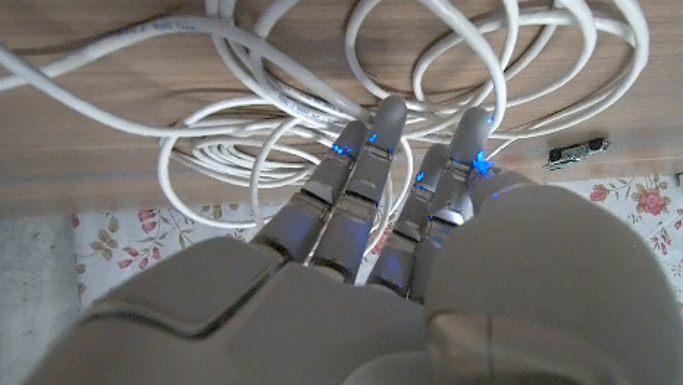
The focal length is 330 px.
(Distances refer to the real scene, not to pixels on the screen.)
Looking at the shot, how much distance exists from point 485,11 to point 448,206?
0.299ft

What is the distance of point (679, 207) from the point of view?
0.603 m

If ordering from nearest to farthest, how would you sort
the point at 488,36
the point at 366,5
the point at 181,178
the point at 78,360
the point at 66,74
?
the point at 78,360
the point at 366,5
the point at 488,36
the point at 66,74
the point at 181,178

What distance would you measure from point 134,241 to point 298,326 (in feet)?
2.388

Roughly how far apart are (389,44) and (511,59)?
0.247 ft

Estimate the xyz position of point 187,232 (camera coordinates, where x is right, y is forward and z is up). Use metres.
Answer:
(-0.289, 0.683, -0.075)

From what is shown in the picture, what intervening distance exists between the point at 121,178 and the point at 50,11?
1.011 feet

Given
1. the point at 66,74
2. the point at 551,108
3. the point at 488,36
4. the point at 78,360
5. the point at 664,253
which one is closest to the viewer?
the point at 78,360

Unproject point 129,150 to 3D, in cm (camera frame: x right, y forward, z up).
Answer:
(-18.2, 32.7, 3.3)

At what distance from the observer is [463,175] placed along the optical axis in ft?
0.386

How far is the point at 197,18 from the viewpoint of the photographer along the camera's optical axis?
15.1cm

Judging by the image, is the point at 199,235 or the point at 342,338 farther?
the point at 199,235

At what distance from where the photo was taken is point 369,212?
12.0 cm

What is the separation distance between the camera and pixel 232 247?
0.255ft

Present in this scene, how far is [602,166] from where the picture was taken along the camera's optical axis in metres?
0.503

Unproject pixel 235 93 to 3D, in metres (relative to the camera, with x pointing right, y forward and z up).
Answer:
(-0.064, 0.223, 0.057)

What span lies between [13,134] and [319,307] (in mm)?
317

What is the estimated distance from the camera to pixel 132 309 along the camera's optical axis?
0.061m

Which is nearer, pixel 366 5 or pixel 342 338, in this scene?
pixel 342 338

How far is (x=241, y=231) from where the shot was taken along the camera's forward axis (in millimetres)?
673

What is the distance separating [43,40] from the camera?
0.173 metres

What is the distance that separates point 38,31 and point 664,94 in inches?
15.70

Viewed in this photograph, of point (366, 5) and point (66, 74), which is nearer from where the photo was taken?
point (366, 5)
